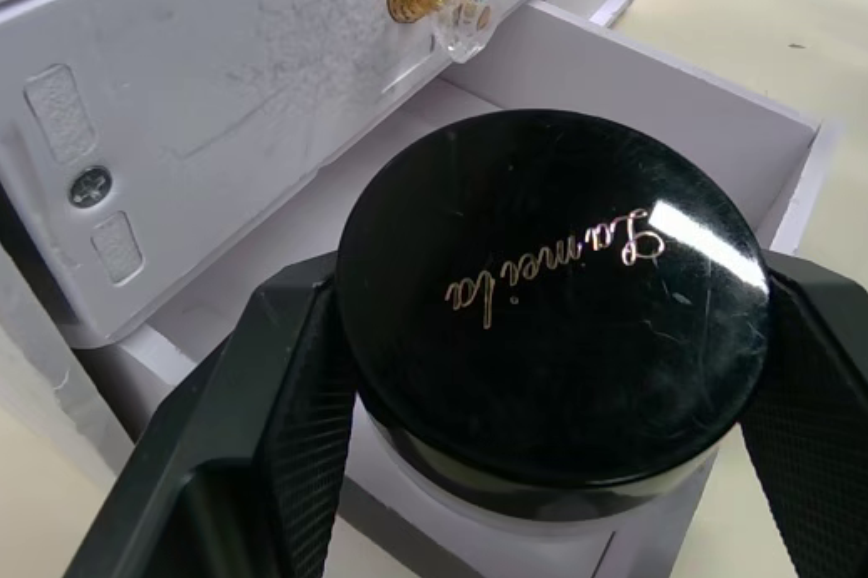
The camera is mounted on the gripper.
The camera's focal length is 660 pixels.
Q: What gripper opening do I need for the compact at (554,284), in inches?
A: Probably around 1.9 in.
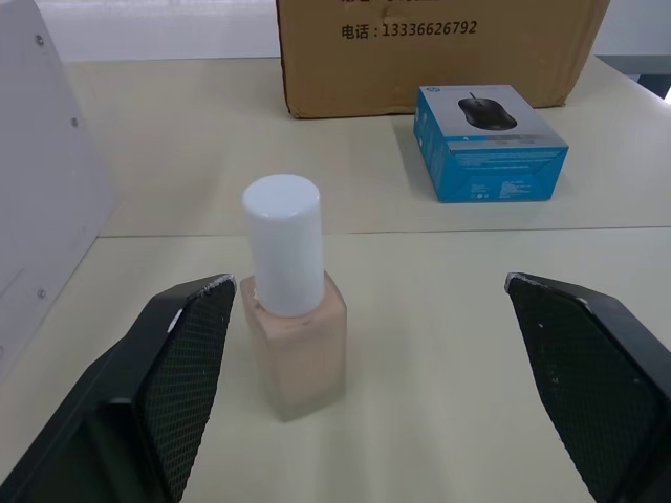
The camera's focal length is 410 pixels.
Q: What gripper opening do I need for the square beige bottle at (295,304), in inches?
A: Probably around 1.3 in.
